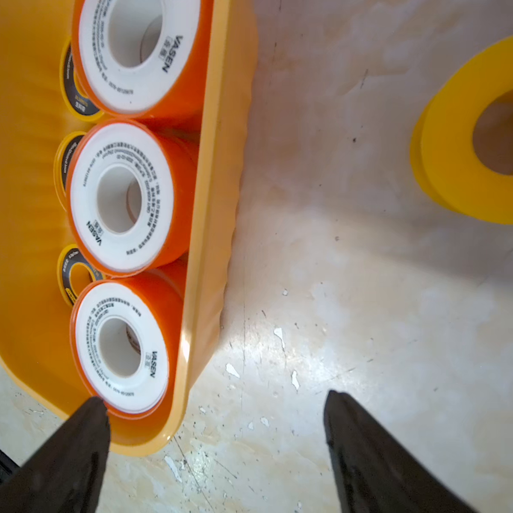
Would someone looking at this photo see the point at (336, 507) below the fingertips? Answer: yes
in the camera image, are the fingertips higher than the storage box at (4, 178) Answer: no
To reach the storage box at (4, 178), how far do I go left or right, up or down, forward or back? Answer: left 143 millimeters, up 42 millimeters and forward 125 millimeters
